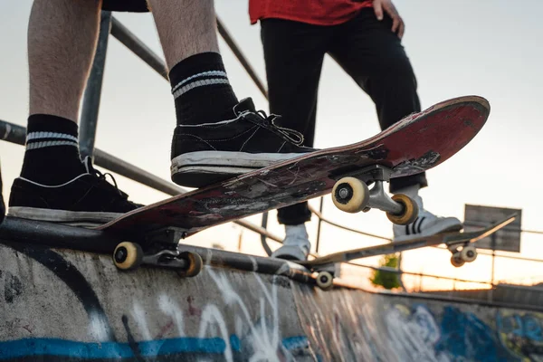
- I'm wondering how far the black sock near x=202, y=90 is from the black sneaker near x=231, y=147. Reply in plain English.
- distance from the black sneaker near x=231, y=147 to the black sock near x=202, y=90 is roughly 0.12 meters
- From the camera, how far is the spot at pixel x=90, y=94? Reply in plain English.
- Seen from the camera, the spot at pixel x=90, y=94 lies at a depth of 2.11 meters.
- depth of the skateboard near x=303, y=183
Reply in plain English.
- From the lens, the skateboard near x=303, y=183 is about 1.57 meters away.
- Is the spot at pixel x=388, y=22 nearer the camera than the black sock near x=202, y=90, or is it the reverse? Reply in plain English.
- Between the spot at pixel x=388, y=22 and the black sock near x=202, y=90, the lens is nearest to the black sock near x=202, y=90.
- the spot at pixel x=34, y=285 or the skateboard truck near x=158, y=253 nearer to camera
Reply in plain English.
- From the camera's viewpoint, the closer of the spot at pixel x=34, y=285 and the skateboard truck near x=158, y=253 is the spot at pixel x=34, y=285.
